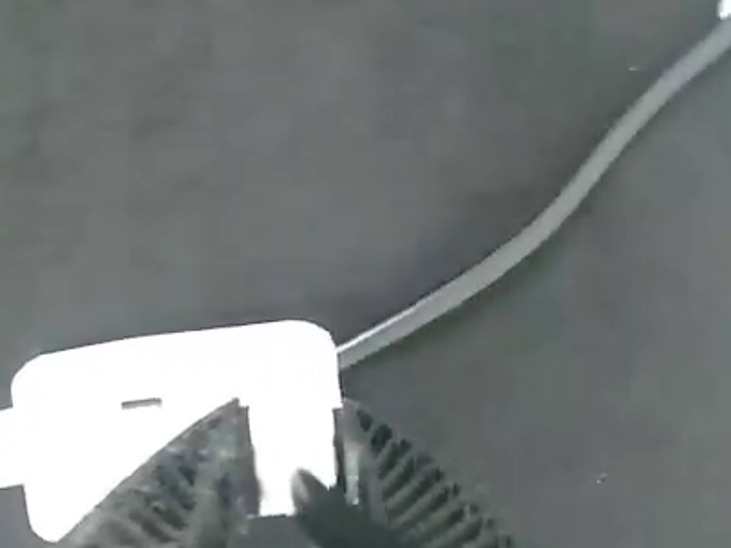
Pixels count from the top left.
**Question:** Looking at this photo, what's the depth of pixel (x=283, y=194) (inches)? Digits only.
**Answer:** 6.1

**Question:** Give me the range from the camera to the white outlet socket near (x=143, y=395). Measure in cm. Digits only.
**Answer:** 12.9

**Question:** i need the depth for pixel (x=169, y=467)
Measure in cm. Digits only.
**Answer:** 11.3

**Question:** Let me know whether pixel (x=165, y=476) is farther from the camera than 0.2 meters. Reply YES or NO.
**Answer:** NO

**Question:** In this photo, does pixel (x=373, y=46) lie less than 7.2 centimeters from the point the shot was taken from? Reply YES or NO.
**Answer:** NO

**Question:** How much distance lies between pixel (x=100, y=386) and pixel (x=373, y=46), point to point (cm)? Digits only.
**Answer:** 8.2

